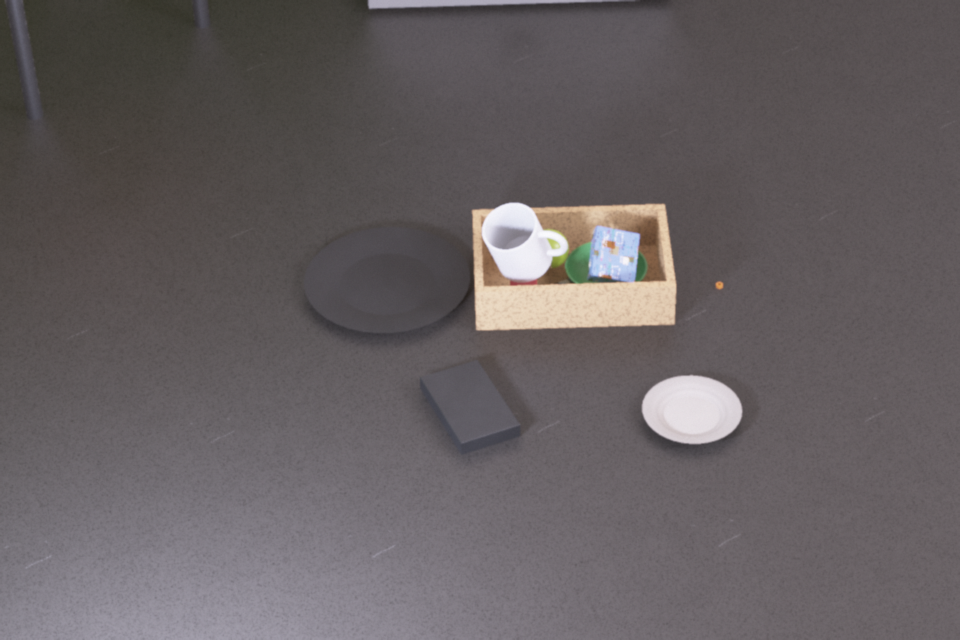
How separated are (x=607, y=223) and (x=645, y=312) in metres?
0.195

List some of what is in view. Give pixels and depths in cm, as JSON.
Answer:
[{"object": "plate", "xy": [692, 409], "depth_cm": 323.2}]

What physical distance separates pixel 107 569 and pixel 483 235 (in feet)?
2.489

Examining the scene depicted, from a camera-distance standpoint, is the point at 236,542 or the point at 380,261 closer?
the point at 236,542

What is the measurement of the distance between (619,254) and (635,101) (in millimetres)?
507

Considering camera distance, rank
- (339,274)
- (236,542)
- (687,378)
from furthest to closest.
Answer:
(339,274), (687,378), (236,542)

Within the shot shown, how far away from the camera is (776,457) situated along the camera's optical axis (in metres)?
3.159

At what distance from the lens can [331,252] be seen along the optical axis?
350.9cm

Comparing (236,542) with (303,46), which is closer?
(236,542)

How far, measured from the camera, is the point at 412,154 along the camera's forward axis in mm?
3722

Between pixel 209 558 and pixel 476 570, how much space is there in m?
0.364

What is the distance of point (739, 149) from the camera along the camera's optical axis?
371.4 centimetres

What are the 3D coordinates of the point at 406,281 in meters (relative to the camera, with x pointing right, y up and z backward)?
(-0.114, 0.060, -3.465)

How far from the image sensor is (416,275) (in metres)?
3.475

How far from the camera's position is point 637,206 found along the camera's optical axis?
3.481 metres

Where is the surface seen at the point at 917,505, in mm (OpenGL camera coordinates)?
(604, -256, -3082)

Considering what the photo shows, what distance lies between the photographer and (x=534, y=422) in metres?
3.224

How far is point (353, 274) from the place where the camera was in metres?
3.480
